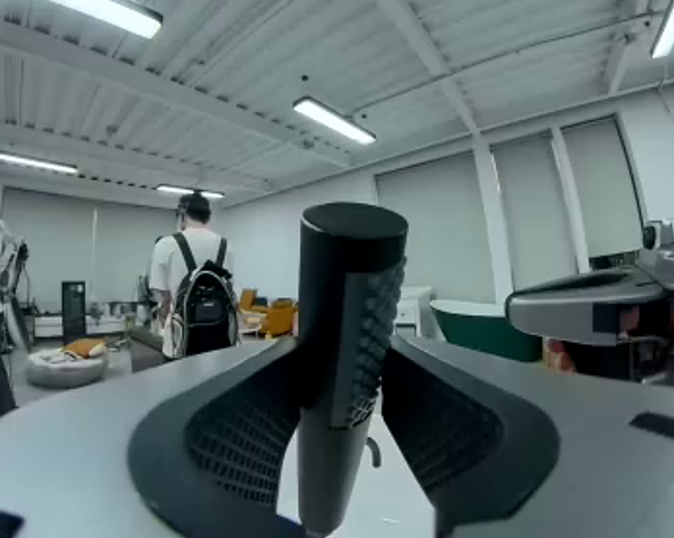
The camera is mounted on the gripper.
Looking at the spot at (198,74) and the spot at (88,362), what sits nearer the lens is the spot at (198,74).
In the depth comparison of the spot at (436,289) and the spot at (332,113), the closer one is the spot at (332,113).
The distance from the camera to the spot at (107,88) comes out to 6.4ft.
